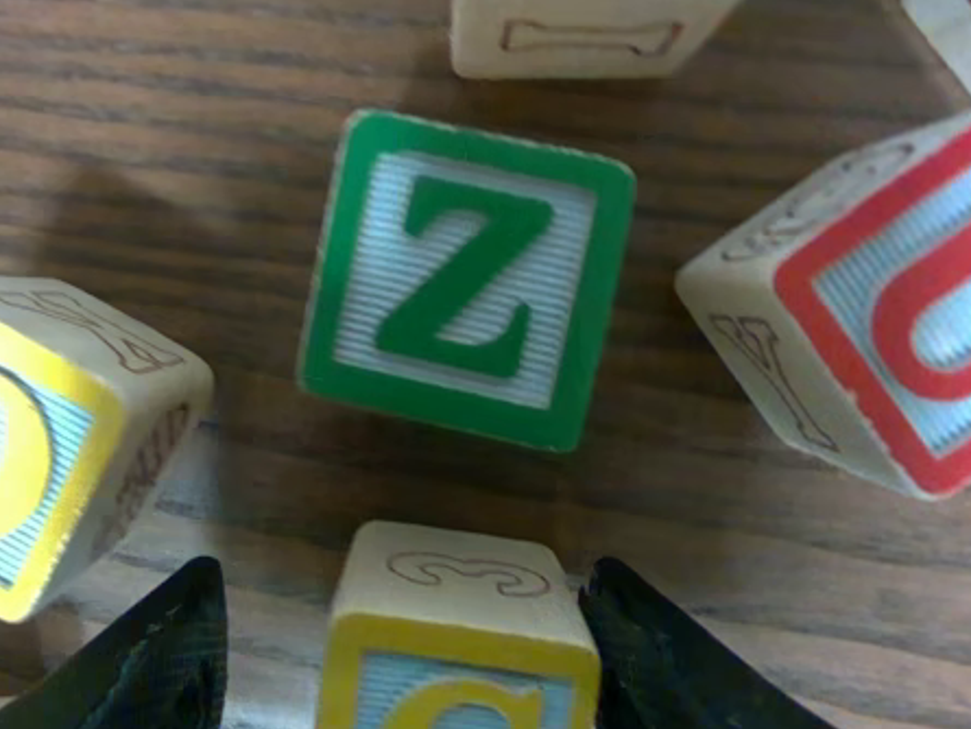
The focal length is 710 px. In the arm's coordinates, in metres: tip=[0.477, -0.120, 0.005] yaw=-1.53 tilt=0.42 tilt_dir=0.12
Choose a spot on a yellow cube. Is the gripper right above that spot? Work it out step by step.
Yellow cube: pixel (463, 662)
Going straight down, the gripper lands at: (390, 600)
Offset right in the picture ≈ 0.009 m
Offset up in the picture ≈ 0.003 m
Picture right, in the arm's axes = (cos(yaw), sin(yaw)) = (cos(-1.53), sin(-1.53)) = (0.041, -0.999)
Picture up, in the arm's axes = (-sin(yaw), cos(yaw)) = (0.999, 0.041)
Move = offset right * picture right + offset up * picture up = 0.009 * (0.041, -0.999) + 0.003 * (0.999, 0.041) = (0.003, -0.009) m
Target = tip + move = (0.477, -0.120) + (0.003, -0.009) = (0.480, -0.129) m
Length of the move = sqrt(0.003^2 + (-0.009)^2) = 0.009 m
Lined up (within 0.02 m)? 0.009 < 0.02, so yes
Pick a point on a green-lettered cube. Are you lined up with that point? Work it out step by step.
Green-lettered cube: pixel (476, 219)
Going straight down, the gripper lands at: (390, 600)
Offset right in the picture ≈ 0.010 m
Offset up in the picture ≈ 0.048 m
Picture right, in the arm's axes = (cos(yaw), sin(yaw)) = (cos(-1.53), sin(-1.53)) = (0.041, -0.999)
Picture up, in the arm's axes = (-sin(yaw), cos(yaw)) = (0.999, 0.041)
Move = offset right * picture right + offset up * picture up = 0.010 * (0.041, -0.999) + 0.048 * (0.999, 0.041) = (0.048, -0.008) m
Target = tip + move = (0.477, -0.120) + (0.048, -0.008) = (0.525, -0.128) m
Length of the move = sqrt(0.048^2 + (-0.008)^2) = 0.049 m
Lined up (within 0.02 m)? 0.049 >= 0.02, so no
